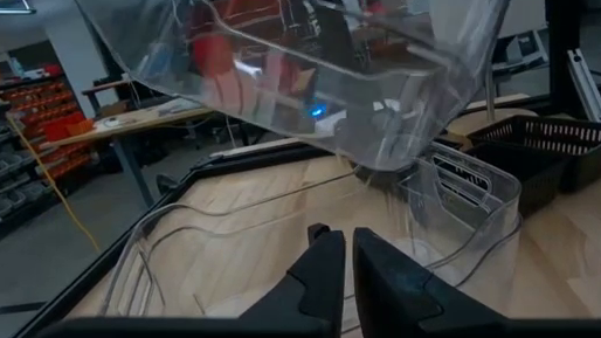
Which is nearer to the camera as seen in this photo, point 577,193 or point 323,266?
point 323,266

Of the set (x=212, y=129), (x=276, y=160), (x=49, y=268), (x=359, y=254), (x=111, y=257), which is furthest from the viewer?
(x=212, y=129)

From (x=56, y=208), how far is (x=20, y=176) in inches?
17.58

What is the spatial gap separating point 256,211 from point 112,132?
2.191 meters

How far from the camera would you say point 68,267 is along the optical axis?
2651 mm

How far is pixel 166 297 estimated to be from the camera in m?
0.439

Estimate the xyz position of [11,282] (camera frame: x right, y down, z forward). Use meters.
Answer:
(-1.995, 0.785, 2.662)

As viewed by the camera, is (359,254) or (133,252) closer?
(359,254)

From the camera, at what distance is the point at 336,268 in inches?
2.99

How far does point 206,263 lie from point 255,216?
119 millimetres

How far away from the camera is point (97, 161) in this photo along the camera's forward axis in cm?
407.2

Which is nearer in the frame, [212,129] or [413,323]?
[413,323]

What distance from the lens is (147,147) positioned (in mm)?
3843

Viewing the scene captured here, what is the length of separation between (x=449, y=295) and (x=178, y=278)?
457 mm

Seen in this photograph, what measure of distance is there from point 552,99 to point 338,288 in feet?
2.570

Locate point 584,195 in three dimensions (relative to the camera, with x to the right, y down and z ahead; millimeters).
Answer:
(325, 31, 413)

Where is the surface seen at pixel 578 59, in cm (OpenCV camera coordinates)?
(47.9, -19.0, 63.0)

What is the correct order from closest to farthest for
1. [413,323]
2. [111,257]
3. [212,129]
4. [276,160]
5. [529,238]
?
1. [413,323]
2. [529,238]
3. [111,257]
4. [276,160]
5. [212,129]

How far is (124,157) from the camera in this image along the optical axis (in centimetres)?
278.1

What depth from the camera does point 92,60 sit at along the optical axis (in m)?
4.579

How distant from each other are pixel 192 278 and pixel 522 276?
1.180 feet

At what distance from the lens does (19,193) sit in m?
3.712

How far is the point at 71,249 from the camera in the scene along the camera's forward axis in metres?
2.915
